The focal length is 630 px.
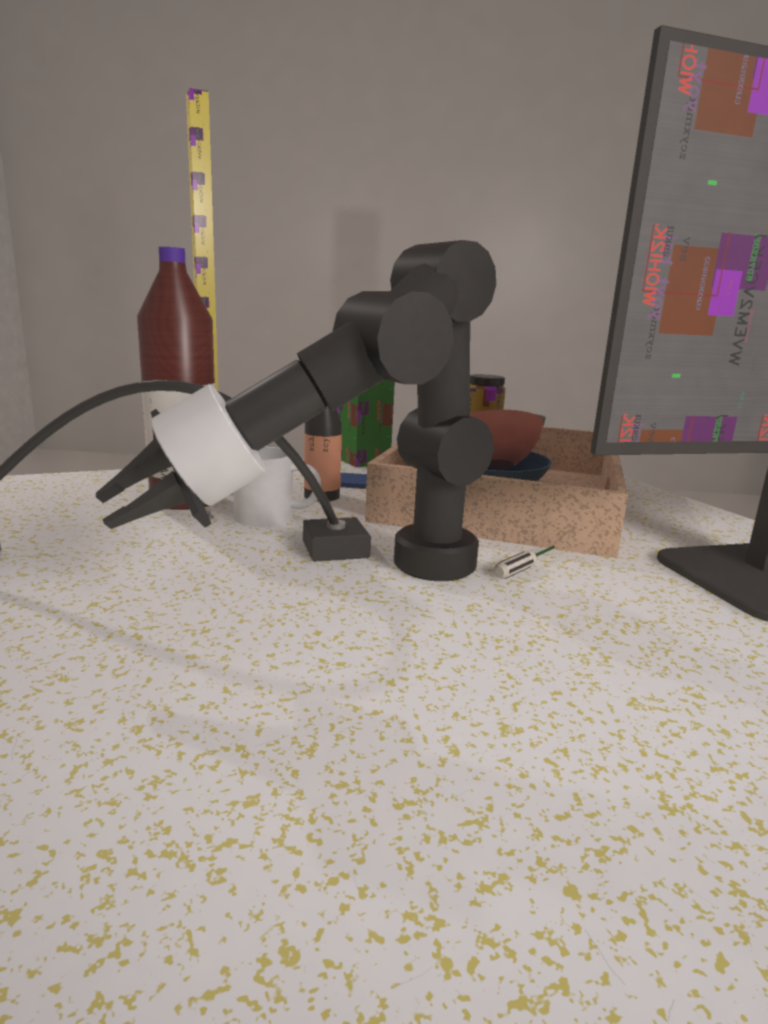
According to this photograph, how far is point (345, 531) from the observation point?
2.209ft

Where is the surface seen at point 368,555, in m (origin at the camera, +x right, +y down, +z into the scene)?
(-0.017, 0.046, 0.674)

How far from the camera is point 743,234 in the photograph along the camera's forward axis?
0.529 meters

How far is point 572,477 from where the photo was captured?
3.437 feet

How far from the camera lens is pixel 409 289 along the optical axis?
0.495 m

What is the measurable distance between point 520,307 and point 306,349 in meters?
3.307

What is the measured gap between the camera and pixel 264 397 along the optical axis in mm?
464

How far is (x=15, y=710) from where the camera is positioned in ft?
1.329

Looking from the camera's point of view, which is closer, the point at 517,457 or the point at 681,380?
the point at 681,380

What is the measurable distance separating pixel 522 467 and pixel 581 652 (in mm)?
520

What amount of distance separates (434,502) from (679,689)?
26.8 centimetres

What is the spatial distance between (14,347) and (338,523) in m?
3.806

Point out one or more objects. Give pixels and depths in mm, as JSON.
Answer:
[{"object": "screwdriver", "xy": [517, 563], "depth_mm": 646}, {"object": "mug", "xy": [270, 492], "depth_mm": 745}]

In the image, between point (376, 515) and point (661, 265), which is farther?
point (376, 515)

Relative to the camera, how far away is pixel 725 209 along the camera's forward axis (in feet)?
1.698

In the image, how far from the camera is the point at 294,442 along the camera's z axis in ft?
12.616

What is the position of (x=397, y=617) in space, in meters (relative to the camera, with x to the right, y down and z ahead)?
(0.012, 0.092, 0.551)

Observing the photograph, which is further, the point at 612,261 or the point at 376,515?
the point at 612,261
